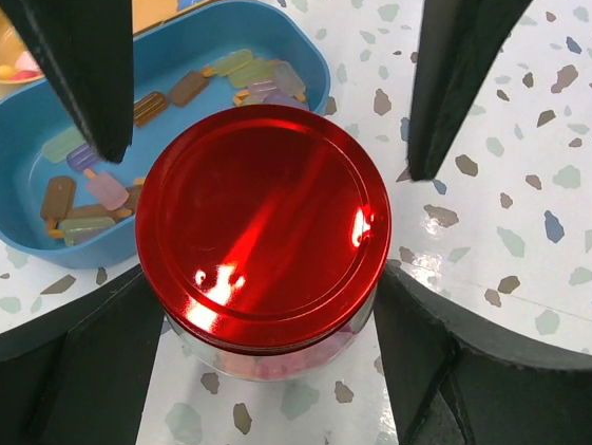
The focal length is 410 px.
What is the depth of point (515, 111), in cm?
27.4
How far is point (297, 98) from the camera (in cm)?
25.9
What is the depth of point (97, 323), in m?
0.091
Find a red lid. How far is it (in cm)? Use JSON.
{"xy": [262, 222], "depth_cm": 9.8}
